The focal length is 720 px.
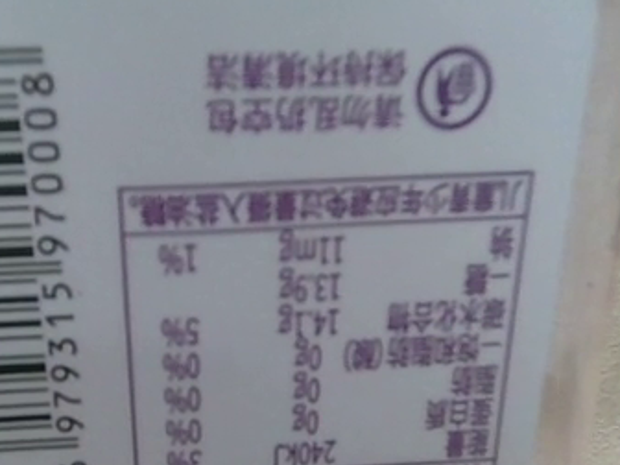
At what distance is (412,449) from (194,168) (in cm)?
2.6

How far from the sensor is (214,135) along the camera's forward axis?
0.047 m

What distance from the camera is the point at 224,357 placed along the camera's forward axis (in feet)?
0.161

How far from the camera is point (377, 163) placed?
4.9 centimetres

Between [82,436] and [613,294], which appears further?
[613,294]

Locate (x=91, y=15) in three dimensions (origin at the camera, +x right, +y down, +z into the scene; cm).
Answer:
(-1.3, -1.3, 4.4)

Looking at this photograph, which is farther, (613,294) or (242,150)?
(613,294)

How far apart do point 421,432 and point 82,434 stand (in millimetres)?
25

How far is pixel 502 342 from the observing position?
0.054 metres

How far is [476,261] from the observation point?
5.2cm

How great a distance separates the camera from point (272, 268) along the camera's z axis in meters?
0.049

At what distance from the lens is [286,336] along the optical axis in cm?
5.0

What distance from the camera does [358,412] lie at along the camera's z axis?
5.2cm

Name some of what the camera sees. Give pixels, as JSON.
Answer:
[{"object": "clear plastic bottle", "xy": [168, 235]}]

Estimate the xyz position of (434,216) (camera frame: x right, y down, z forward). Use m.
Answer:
(0.008, -0.001, 0.051)

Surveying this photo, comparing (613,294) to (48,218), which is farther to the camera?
(613,294)
